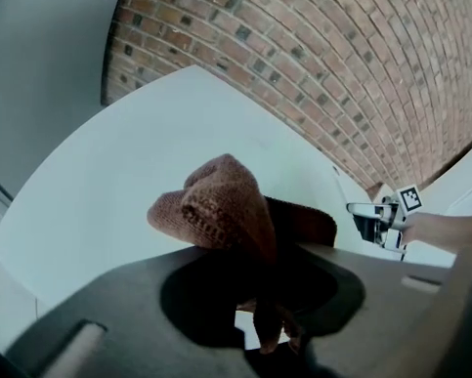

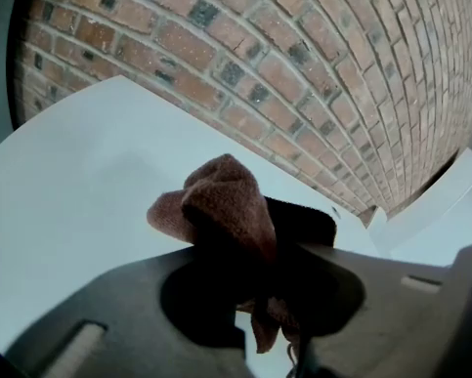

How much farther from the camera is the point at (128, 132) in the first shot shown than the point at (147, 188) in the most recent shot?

32 mm

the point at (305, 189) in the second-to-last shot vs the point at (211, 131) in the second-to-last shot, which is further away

The point at (305, 189) in the second-to-last shot

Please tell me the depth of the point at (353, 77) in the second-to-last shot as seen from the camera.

~331 mm

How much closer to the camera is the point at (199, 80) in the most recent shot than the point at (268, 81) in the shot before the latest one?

186 mm

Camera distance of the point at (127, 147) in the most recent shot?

~159 mm

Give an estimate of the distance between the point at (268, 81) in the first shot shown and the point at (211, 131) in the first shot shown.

~325 mm

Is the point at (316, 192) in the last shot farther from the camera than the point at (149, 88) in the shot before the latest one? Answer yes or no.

Yes

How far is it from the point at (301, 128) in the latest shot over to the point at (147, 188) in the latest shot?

~334 mm

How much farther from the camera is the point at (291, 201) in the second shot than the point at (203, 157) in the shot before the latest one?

85 mm

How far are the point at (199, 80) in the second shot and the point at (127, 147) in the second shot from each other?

~177 mm

